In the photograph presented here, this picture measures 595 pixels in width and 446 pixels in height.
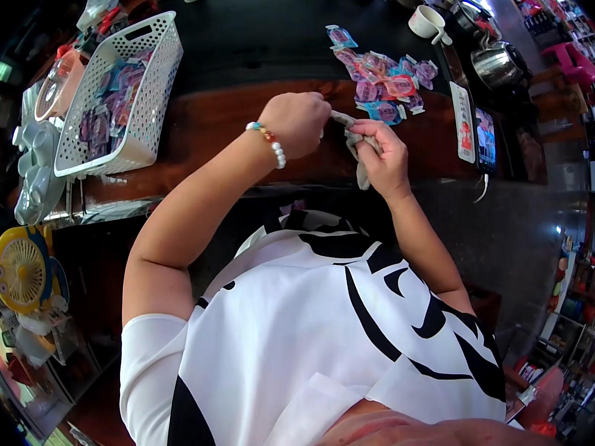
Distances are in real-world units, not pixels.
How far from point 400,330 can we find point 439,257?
7.33 inches

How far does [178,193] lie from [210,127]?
184mm

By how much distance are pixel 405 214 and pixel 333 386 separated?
0.883 ft

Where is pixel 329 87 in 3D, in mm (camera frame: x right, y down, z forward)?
(53, -240, 351)

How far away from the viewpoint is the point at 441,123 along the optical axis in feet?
1.173

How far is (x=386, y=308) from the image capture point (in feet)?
0.657

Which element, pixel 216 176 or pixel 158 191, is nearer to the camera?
pixel 216 176

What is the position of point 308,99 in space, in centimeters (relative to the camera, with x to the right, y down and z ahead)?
(1.2, -15.0, 25.0)

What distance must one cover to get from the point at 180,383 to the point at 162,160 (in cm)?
35.3

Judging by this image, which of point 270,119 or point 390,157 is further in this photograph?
point 390,157

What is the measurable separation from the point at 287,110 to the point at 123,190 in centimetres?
33.2

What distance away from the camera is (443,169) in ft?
1.216

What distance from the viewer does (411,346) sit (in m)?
0.170

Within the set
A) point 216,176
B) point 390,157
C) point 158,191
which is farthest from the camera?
point 158,191

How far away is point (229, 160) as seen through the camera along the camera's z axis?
23.0cm

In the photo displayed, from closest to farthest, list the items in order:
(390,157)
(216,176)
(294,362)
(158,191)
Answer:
1. (294,362)
2. (216,176)
3. (390,157)
4. (158,191)

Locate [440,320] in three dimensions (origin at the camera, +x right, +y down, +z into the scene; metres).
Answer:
(0.149, 0.103, 0.191)

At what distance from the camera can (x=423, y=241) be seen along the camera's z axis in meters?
0.316

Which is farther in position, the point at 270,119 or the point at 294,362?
the point at 270,119

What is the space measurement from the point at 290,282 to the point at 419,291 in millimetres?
142

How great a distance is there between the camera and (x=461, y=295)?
0.286m

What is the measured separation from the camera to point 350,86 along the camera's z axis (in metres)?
0.352

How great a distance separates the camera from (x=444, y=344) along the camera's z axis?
0.547 ft
